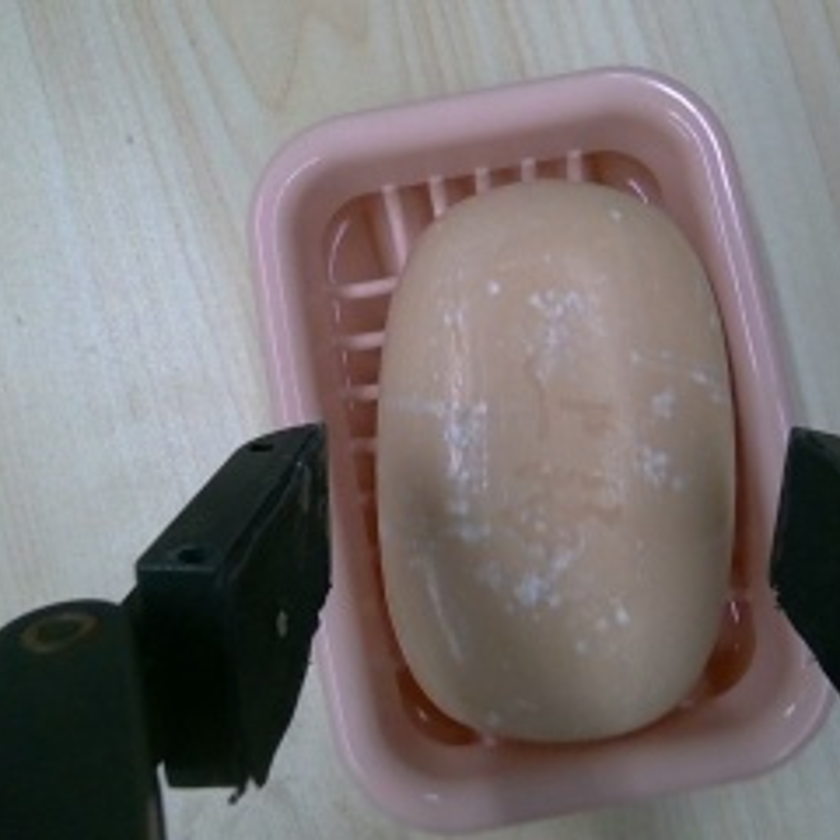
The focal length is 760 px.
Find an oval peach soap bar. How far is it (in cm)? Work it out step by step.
Location: (554, 421)
Endpoints: (556, 183), (556, 740)
Span in pixels = 740 - 183 = 557 px
Physical span: about 8.8 cm
Distance from the camera = focal length * physical span / span in pixels = 760 * 8.8 / 557 = 12.0 cm
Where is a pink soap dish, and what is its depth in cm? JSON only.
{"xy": [369, 176], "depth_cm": 13.2}
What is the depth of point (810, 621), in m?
0.083
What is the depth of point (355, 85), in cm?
16.5
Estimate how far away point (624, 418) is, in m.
0.115
